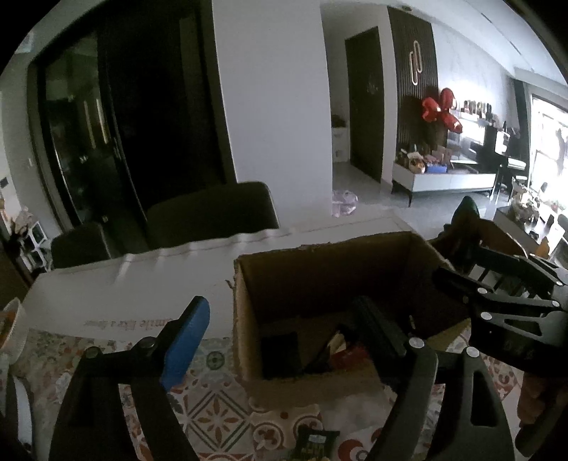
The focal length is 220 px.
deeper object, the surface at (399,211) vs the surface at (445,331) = surface at (399,211)
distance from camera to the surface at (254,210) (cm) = 57.8
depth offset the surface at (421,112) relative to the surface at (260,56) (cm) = 92.7
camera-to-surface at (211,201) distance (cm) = 56.0
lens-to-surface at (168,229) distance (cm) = 54.9
